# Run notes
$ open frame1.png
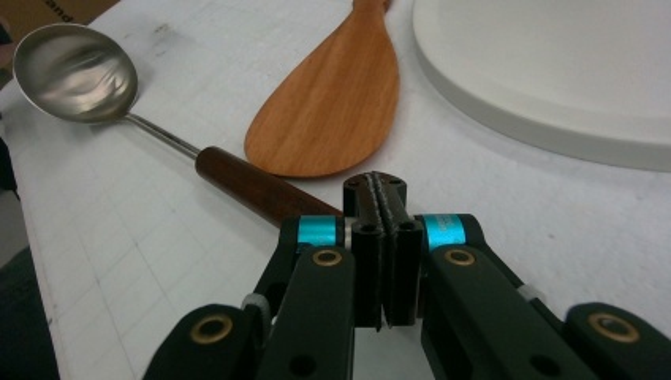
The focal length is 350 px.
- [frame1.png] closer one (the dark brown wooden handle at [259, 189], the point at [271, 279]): the point at [271, 279]
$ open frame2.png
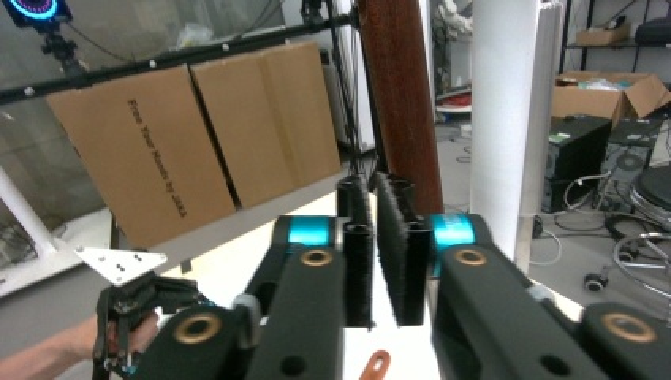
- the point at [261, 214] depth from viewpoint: 216 centimeters
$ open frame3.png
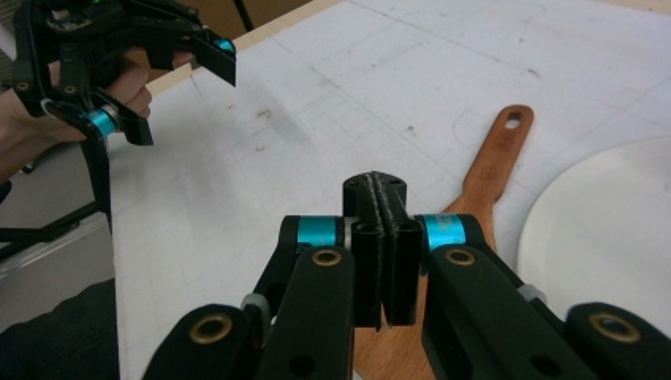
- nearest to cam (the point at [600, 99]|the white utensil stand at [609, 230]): the white utensil stand at [609, 230]
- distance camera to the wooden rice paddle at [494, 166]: 23 centimeters
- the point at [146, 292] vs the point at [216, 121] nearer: the point at [146, 292]
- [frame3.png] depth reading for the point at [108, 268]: 120 centimeters
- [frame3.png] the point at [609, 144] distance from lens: 23 centimeters
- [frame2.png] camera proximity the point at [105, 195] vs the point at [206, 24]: the point at [105, 195]
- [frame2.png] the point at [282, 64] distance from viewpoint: 204 centimeters
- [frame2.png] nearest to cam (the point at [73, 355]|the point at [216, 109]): the point at [73, 355]
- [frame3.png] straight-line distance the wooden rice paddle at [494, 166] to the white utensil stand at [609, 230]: 7 centimeters
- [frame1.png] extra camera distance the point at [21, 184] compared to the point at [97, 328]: 10 centimeters
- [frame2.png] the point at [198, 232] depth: 213 centimeters
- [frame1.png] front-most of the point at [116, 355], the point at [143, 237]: the point at [116, 355]
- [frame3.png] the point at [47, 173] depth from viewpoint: 177 centimeters
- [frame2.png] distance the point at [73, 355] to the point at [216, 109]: 168 centimeters
